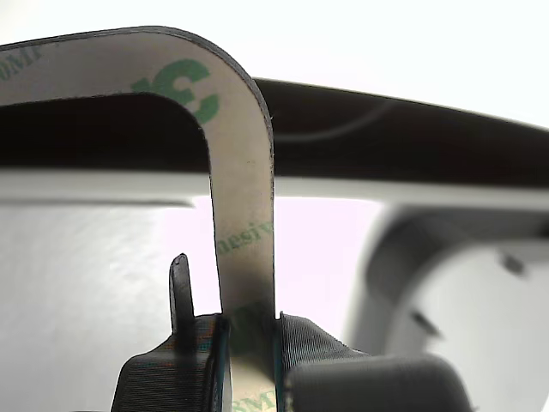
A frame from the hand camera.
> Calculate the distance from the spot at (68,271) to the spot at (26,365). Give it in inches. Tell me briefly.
Roughly 2.3 inches in a straight line.
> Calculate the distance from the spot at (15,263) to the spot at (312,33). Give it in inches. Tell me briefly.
Roughly 6.6 inches in a straight line.
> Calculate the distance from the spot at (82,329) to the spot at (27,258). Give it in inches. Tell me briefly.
Roughly 1.8 inches in a straight line.
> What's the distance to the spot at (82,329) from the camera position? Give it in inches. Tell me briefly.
Depth: 10.4 inches.
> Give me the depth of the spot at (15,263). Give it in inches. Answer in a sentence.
The spot at (15,263) sits about 9.5 inches away.
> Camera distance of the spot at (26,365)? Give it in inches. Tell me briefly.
Around 10.2 inches.
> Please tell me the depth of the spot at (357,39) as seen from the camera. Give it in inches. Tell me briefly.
10.1 inches or so.
